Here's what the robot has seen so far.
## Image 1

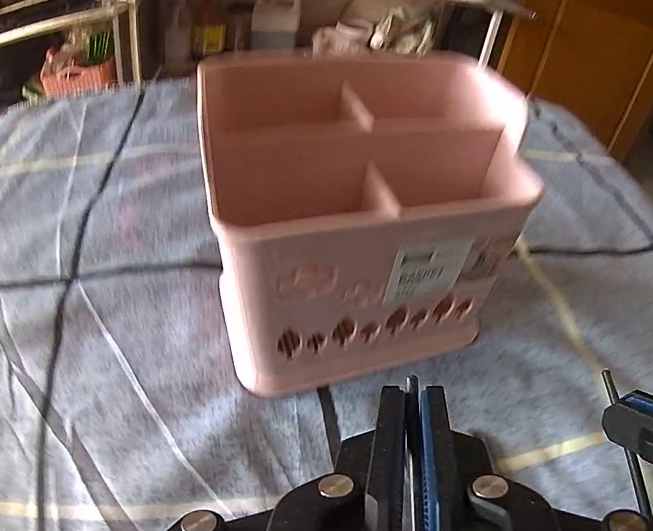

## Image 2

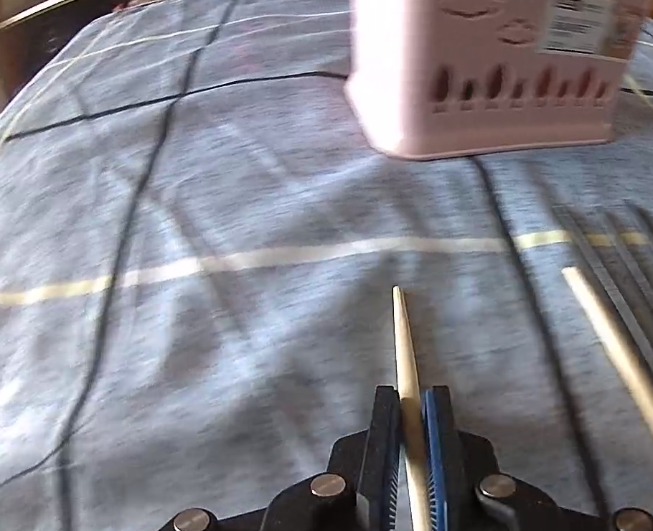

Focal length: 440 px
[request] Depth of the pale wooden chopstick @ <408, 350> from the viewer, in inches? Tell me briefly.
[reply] It's 5.3 inches away.
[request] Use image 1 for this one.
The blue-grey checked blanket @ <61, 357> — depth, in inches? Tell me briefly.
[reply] 9.0 inches, roughly.
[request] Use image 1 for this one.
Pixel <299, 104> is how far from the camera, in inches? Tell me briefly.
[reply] Pixel <299, 104> sits about 8.4 inches away.
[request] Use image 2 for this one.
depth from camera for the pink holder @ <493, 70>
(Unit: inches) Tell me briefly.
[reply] It's 7.0 inches away.
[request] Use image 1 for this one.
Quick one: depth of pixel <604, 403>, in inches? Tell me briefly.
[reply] Around 8.7 inches.
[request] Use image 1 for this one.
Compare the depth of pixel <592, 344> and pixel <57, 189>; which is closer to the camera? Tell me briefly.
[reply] Pixel <592, 344> is closest.
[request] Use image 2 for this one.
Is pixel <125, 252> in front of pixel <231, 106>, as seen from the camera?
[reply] Yes.
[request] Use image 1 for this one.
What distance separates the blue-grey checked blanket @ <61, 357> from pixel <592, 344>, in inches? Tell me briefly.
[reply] Just about 13.4 inches.
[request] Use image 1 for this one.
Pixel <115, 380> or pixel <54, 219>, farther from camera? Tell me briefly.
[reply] I'd go with pixel <54, 219>.
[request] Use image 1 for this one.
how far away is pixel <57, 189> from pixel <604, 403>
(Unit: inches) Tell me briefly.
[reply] Roughly 17.8 inches in a straight line.
